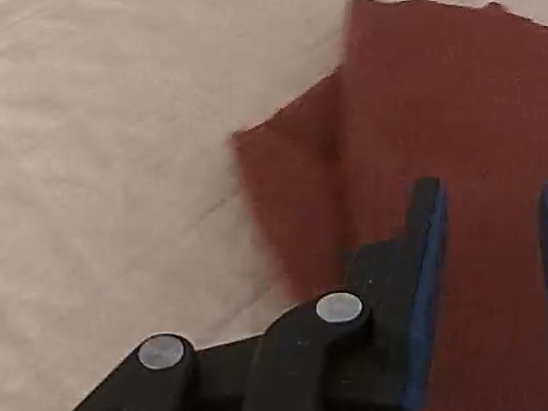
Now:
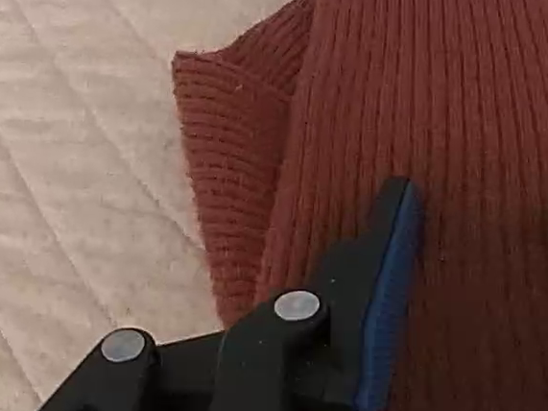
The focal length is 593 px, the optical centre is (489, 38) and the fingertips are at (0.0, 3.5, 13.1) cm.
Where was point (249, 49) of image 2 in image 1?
[282, 122]
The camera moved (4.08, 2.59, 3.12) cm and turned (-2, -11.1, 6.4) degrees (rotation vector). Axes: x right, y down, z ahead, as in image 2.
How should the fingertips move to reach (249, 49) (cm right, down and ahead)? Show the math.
In image 1: (282, 122)
Lens distortion: significant, but it mostly cancels in the depth
With the camera's turn undone = (282, 122) rotated by (2, 11.1, -6.4) degrees = (413, 113)
Disparity in x = 413 − 249 = 164 px
Pixels from centre = 413 − 489 = -76 px
Depth = (focal length × move right − pixels from centre × move ahead) / disparity = (593 × 4.08 − (-76) × 3.12) / 164 = (2419.44 − (-237.12)) / 164 = 2656.56 / 164 = 16.2 cm
Right of the camera ≈ -7.0 cm
Down from the camera ≈ 0.3 cm
Offset = (right, down, depth) − fingertips = (-7.0, 0.3, 16.2) − (0.0, 3.5, 13.1) = (-7.0, -3.2, 3.1) cm
Between the fingers? no
